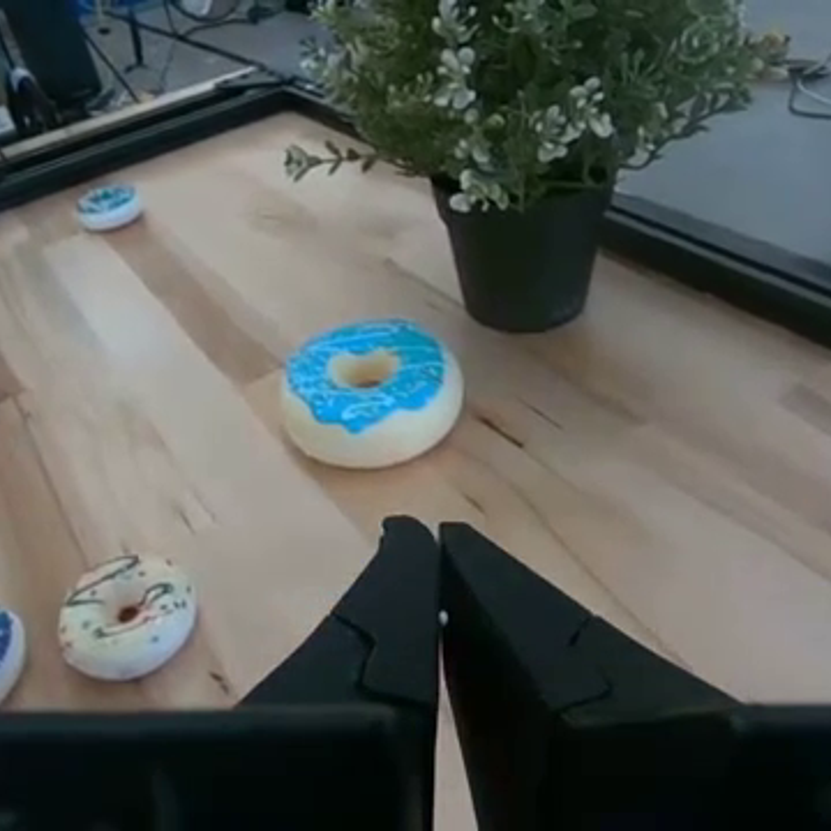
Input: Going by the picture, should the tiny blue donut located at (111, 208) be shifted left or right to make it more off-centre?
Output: left
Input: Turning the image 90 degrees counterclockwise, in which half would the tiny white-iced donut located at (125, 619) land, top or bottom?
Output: bottom
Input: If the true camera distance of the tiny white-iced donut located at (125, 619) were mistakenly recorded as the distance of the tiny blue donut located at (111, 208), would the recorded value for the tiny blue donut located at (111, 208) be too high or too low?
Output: too low
